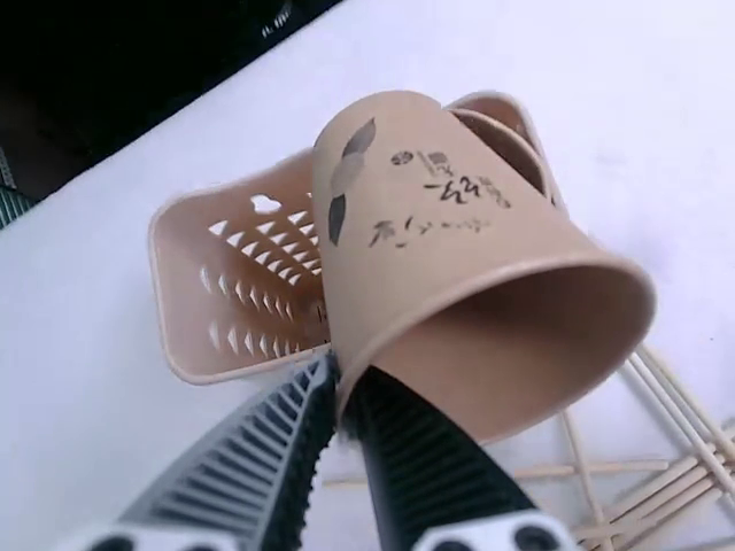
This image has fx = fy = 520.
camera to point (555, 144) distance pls about 32.5 centimeters
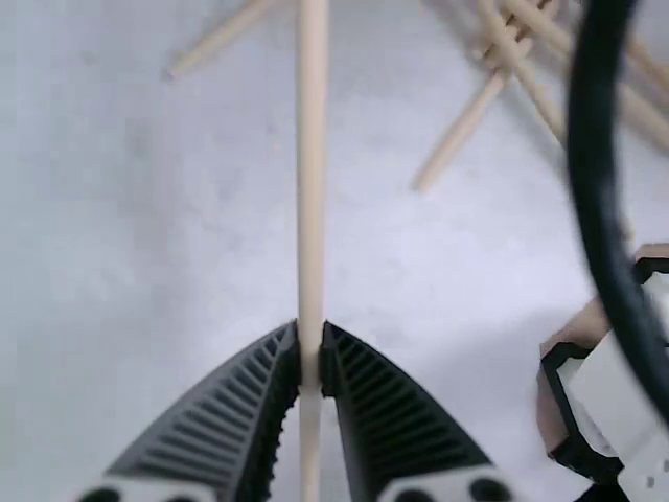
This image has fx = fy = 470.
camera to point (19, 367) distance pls about 23.3 centimeters
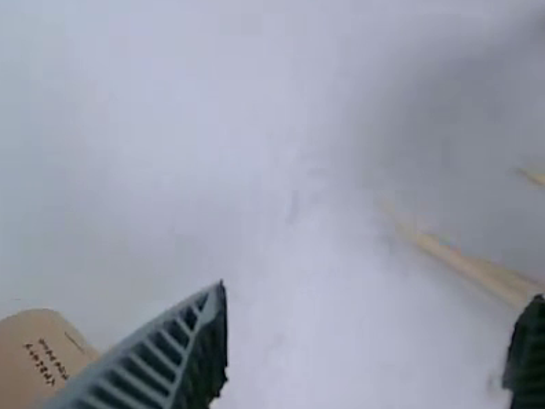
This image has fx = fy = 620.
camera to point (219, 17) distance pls about 33.3 centimeters
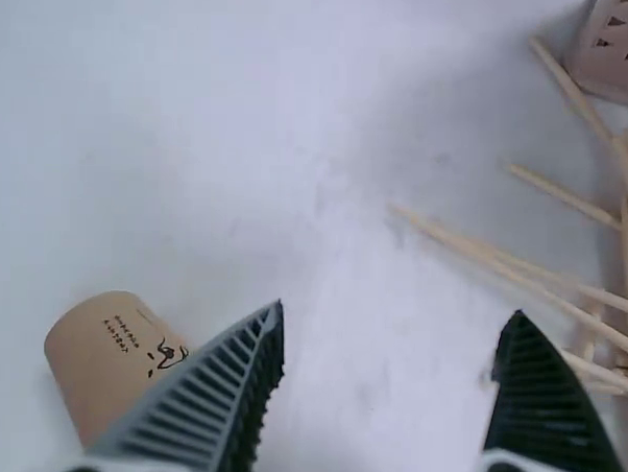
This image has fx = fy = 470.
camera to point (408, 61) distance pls about 28.3 centimeters
